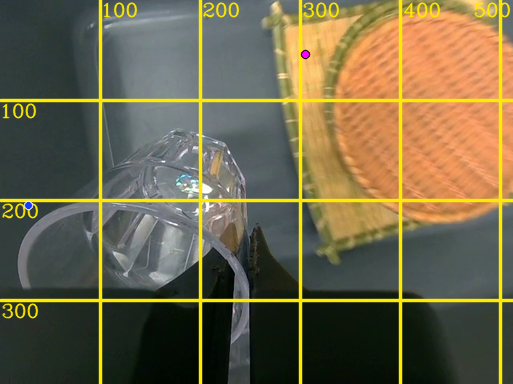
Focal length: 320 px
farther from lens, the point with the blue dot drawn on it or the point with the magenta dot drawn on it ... point with the magenta dot drawn on it
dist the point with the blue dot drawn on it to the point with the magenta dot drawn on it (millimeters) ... 233
